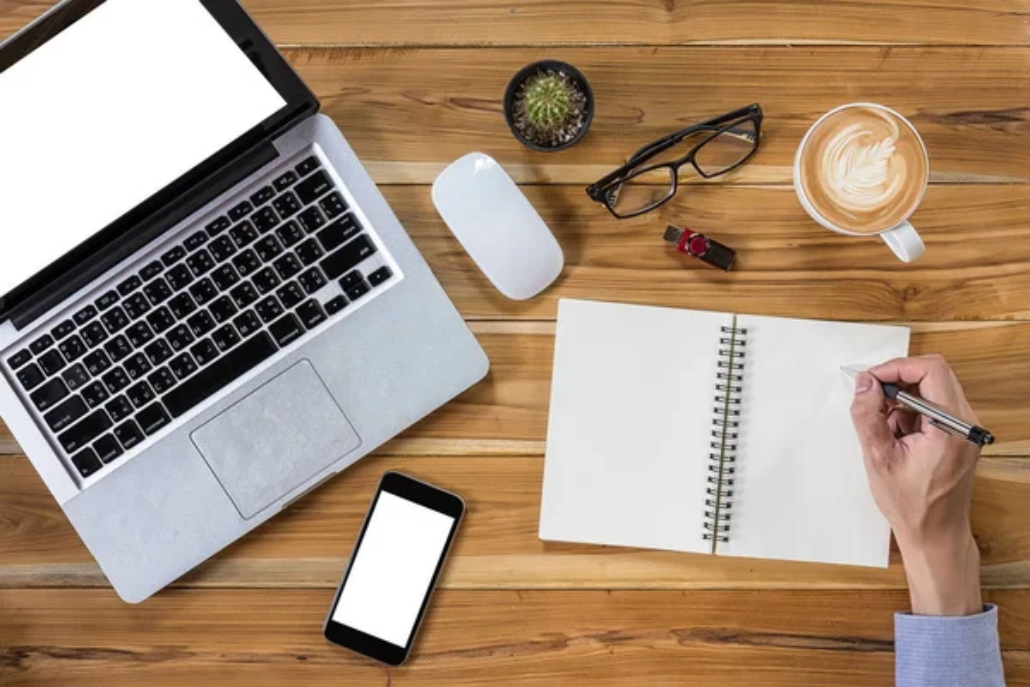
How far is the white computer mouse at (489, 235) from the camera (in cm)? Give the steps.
Edge pixels: (450, 163), (545, 290)
Actual span parallel to the image plane ≈ 15.2 cm
Span in the image = √((545 − 450)² + (290 − 163)²) = 159 px
Focal length ≈ 880 px
Depth = focal length × actual span ÷ span in the image = 880 × 15.2 ÷ 159 = 84.1 cm
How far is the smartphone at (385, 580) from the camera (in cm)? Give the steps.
Edge pixels: (428, 482), (361, 655)
Actual span parallel to the image plane ≈ 18.7 cm
Span in the image = √((428 − 361)² + (655 − 482)²) = 186 px
Depth = focal length × actual span ÷ span in the image = 880 × 18.7 ÷ 186 = 88.5 cm
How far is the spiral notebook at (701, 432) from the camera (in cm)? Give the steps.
Edge pixels: (540, 502), (891, 532)
Actual span parallel to the image plane ≈ 35.4 cm
Span in the image = √((891 − 540)² + (532 − 502)²) = 352 px
Depth = focal length × actual span ÷ span in the image = 880 × 35.4 ÷ 352 = 88.5 cm
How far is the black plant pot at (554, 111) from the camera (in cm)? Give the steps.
Edge pixels: (548, 59), (548, 152)
Actual span parallel to the image plane ≈ 8.9 cm
Span in the image = 152 − 59 = 93 px
Depth = focal length × actual span ÷ span in the image = 880 × 8.9 ÷ 93 = 84.2 cm
